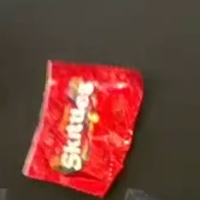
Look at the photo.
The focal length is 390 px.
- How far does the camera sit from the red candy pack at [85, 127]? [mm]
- 263 mm
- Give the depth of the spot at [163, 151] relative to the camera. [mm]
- 248 mm
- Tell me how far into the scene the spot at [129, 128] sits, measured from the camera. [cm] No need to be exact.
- 26 cm
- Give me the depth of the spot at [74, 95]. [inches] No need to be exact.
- 11 in
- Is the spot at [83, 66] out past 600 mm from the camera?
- no
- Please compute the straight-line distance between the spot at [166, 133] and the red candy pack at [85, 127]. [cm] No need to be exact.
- 5 cm
